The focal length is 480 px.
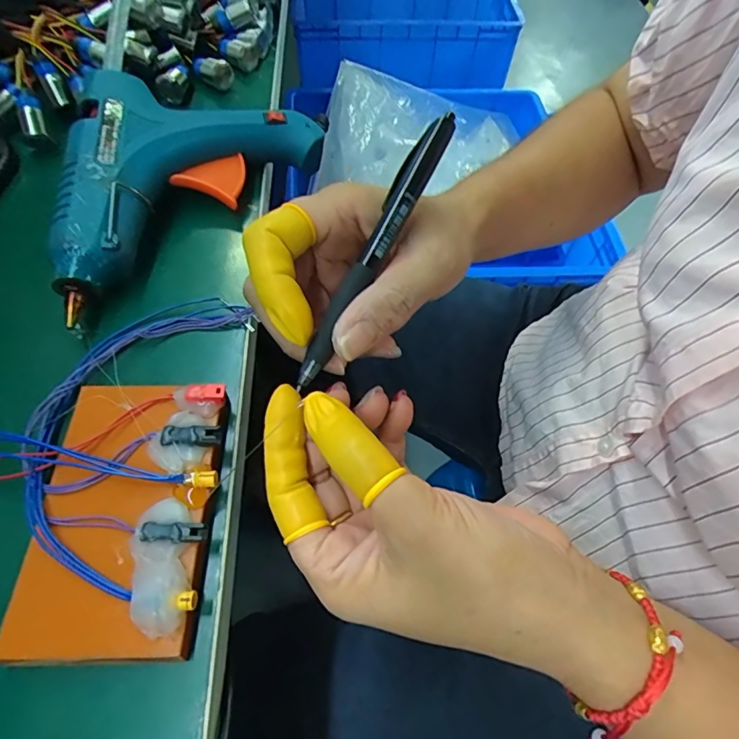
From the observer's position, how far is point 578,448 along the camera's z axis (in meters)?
0.31

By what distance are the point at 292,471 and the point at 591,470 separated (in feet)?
0.66

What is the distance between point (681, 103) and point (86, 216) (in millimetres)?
352

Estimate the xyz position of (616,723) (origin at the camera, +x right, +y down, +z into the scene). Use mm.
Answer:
(85, 122, 165)

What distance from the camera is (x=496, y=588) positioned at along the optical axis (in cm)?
16.3

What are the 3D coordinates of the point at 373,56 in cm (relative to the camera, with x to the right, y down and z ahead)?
(0.9, -68.3, 104.8)

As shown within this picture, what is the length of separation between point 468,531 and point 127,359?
20.7 cm

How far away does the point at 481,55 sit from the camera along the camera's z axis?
1.07 meters

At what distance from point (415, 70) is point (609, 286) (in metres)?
0.95

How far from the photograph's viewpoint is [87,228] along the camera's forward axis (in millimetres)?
265

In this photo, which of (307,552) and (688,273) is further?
(688,273)

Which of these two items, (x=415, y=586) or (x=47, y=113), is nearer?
(x=415, y=586)

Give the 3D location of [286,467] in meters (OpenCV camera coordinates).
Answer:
(-0.035, 0.041, 0.204)

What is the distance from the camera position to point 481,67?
1083 millimetres

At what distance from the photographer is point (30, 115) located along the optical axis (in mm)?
350

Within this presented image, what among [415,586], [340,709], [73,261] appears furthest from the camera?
[340,709]

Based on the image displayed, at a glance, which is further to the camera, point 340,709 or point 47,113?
point 47,113

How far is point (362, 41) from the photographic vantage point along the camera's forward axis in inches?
40.71

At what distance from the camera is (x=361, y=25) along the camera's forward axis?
3.367ft

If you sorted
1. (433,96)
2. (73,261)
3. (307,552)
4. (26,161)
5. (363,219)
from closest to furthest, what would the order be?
(307,552), (363,219), (73,261), (26,161), (433,96)

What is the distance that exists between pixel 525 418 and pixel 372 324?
217 mm

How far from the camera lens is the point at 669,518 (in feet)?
0.87

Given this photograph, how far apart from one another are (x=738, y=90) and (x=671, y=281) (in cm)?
8.7
